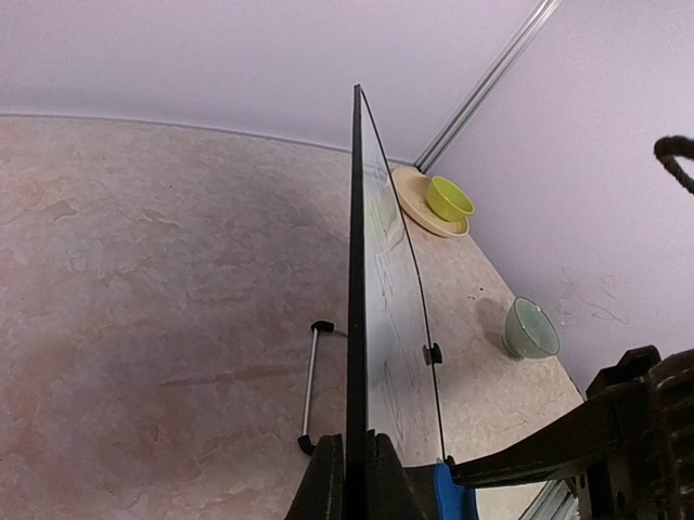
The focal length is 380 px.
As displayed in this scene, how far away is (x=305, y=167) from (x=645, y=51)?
75.7cm

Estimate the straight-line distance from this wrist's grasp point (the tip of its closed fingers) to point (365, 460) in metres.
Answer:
0.01

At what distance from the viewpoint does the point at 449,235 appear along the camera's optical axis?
74.1cm

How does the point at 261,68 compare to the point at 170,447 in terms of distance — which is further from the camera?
the point at 261,68

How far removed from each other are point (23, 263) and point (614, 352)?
0.97m

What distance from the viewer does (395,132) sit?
2.828 feet

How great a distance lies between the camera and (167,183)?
1.466 feet

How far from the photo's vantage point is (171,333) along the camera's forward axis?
325mm

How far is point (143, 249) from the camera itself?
0.37 metres

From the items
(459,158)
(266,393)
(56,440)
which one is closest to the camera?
(56,440)

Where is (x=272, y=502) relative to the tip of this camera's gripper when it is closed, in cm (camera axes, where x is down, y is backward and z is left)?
(14.8, -17.4, 6.3)

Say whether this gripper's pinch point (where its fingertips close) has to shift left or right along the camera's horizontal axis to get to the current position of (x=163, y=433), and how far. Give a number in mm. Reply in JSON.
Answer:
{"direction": "left", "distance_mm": 149}

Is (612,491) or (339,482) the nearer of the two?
(339,482)

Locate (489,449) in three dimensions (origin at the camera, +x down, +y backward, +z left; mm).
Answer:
(242, -429, -182)

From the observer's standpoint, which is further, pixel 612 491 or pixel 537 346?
pixel 537 346

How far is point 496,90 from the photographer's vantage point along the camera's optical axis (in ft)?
2.75

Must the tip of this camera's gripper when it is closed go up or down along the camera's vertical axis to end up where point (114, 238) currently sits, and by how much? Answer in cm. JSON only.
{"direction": "up", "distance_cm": 7.4}

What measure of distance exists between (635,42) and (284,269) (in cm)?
84.0

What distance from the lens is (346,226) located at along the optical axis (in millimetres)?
593

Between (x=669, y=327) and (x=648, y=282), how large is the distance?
0.341 ft

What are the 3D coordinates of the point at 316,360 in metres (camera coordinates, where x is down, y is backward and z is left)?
(0.105, -0.394, 0.034)

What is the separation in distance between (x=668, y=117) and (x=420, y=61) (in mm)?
535

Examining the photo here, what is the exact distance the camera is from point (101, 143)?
1.398ft

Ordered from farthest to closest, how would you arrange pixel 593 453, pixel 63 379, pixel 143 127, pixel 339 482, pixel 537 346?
pixel 537 346 → pixel 143 127 → pixel 63 379 → pixel 593 453 → pixel 339 482

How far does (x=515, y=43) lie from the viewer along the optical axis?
0.76 metres

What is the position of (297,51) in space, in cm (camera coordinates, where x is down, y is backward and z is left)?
(-35.2, -57.6, 8.5)

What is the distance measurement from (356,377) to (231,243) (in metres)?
0.36
